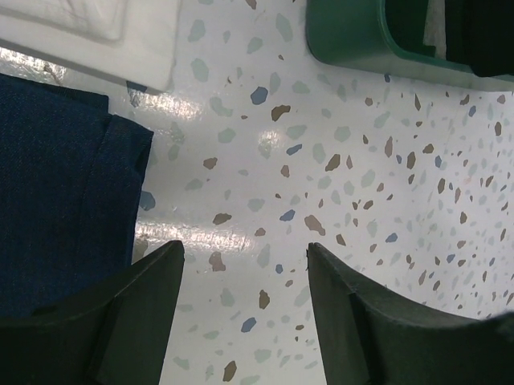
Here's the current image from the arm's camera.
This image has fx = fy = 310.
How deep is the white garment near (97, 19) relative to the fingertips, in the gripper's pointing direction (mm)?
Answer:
92
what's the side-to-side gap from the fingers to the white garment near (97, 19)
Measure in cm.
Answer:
7.5 to the left
